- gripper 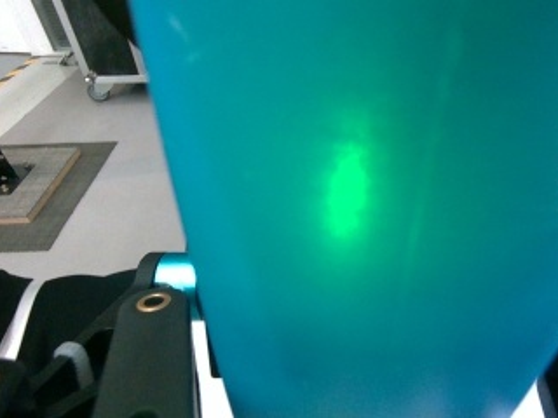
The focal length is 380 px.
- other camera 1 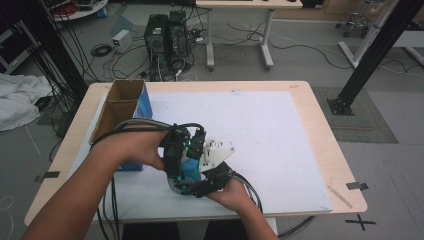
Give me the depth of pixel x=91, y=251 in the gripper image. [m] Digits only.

1.222

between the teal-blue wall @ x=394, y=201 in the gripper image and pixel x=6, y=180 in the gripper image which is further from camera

pixel x=6, y=180 in the gripper image

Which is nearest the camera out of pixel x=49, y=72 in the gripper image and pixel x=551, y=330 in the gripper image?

pixel x=551, y=330 in the gripper image

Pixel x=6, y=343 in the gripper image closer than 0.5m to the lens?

yes

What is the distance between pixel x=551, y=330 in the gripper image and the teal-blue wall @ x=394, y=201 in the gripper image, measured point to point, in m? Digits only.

0.039

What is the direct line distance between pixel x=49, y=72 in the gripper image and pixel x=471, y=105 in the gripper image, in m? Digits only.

2.873

